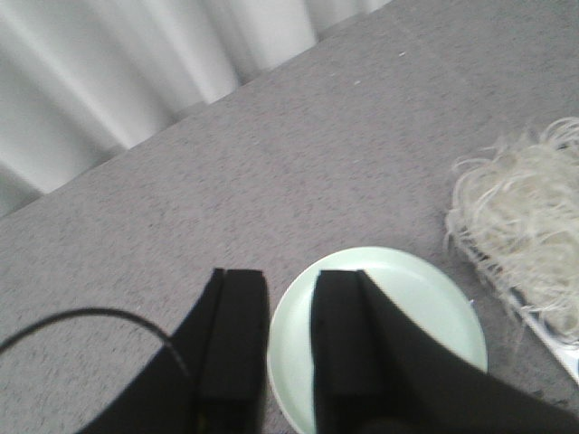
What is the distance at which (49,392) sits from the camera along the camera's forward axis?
1.530 feet

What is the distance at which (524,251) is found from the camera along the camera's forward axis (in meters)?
0.342

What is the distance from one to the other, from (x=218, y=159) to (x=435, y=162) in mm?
267

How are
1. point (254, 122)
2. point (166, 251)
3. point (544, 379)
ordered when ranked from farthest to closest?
1. point (254, 122)
2. point (166, 251)
3. point (544, 379)

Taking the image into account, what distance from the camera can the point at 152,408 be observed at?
0.066 metres

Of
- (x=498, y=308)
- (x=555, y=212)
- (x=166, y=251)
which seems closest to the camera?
(x=555, y=212)

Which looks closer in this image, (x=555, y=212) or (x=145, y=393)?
(x=145, y=393)

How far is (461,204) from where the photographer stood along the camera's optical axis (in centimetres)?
38.0

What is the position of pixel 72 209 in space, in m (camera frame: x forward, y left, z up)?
(0.594, 0.289, -0.016)

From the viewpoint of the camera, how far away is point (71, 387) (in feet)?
1.518

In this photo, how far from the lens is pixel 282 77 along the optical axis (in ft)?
2.045

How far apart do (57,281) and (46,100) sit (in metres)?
0.221

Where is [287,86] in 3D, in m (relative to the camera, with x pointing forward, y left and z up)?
(0.612, 0.004, 0.152)

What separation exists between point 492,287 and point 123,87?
474 millimetres

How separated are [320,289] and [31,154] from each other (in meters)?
0.578

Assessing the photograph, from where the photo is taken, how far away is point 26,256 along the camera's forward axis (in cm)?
57.1

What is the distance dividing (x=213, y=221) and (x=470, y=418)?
480 millimetres

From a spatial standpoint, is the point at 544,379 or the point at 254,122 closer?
the point at 544,379

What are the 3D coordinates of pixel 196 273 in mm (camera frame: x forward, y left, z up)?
(494, 104, -85)

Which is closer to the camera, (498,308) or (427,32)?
(498,308)

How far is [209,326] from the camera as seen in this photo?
0.088 meters

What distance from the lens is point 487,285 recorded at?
40.9 cm

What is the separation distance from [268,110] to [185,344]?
0.535 meters
